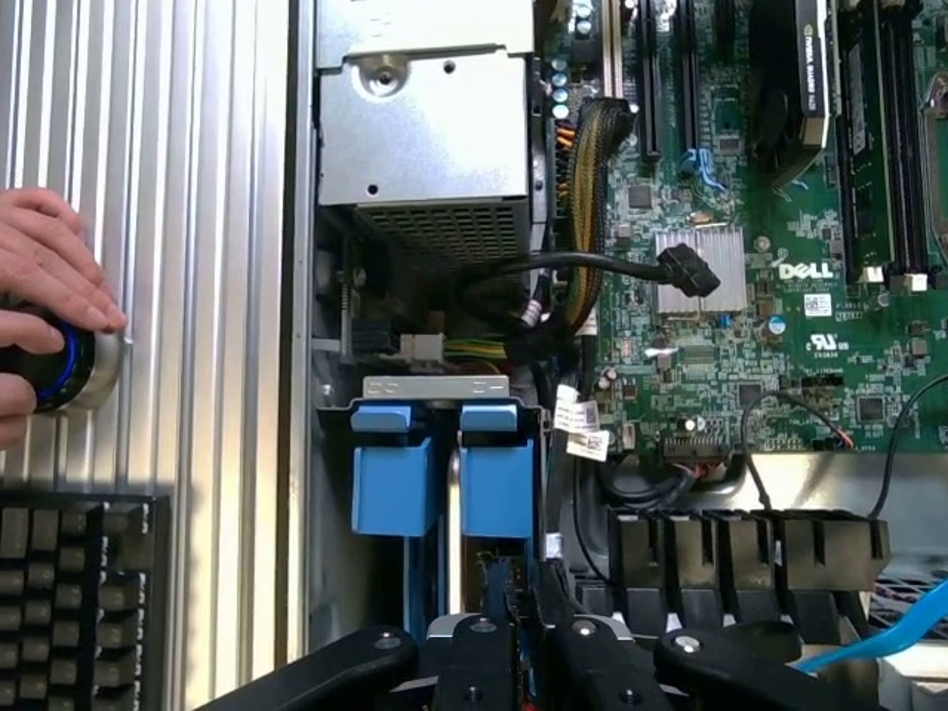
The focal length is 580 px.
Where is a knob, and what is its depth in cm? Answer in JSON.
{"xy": [77, 376], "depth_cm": 33.4}
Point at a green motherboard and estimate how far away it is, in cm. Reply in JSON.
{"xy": [831, 339], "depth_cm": 29.6}
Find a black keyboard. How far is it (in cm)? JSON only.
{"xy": [83, 559], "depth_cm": 31.2}
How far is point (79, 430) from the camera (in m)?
0.357
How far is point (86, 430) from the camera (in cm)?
35.7
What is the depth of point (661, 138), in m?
0.311
